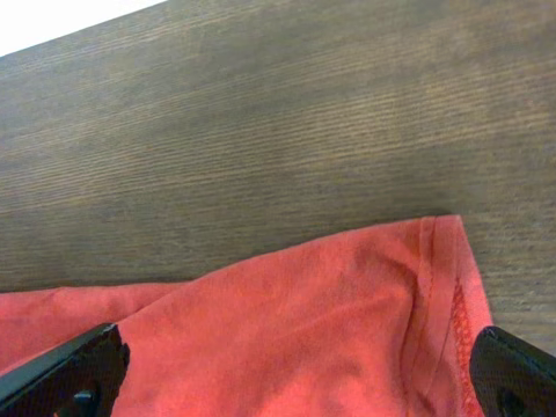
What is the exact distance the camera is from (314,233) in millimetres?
169

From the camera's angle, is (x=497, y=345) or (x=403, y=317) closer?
(x=497, y=345)

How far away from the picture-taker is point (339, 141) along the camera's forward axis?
180 mm

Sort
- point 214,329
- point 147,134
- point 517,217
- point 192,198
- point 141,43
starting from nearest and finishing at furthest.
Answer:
point 517,217 < point 214,329 < point 192,198 < point 147,134 < point 141,43

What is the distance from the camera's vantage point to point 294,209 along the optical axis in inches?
6.97

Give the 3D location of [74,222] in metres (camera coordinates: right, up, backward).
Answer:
(-0.120, -0.009, -0.228)

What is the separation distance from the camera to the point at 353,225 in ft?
0.537

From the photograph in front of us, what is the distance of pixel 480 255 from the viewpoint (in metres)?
0.141

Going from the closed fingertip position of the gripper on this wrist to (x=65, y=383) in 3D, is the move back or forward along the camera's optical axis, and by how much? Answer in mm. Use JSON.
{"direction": "back", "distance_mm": 21}

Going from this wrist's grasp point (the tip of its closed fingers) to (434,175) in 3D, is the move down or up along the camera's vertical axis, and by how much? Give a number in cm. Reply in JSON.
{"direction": "up", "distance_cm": 4.9}

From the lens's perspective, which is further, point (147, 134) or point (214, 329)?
point (147, 134)

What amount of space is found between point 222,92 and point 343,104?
7.3 cm

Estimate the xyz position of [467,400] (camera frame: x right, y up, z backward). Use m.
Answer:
(0.066, -0.067, -0.127)

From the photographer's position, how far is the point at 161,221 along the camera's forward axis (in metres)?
0.204

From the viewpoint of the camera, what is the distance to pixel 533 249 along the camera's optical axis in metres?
0.135

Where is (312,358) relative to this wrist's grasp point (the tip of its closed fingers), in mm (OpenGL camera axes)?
(9, -26, -57)

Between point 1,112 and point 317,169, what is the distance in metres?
0.262

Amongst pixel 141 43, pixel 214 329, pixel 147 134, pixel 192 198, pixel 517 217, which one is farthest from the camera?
pixel 141 43

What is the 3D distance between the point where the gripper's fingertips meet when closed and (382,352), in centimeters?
6.3

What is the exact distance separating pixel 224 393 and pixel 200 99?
0.516 ft

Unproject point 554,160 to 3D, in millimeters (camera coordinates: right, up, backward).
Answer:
(109, 19, -142)

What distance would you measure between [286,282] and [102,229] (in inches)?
4.63

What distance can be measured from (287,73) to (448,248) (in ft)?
0.408

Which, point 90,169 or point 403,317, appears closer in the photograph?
point 403,317

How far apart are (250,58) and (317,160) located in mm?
82

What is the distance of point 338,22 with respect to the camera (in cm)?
20.4

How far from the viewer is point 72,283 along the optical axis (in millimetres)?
213
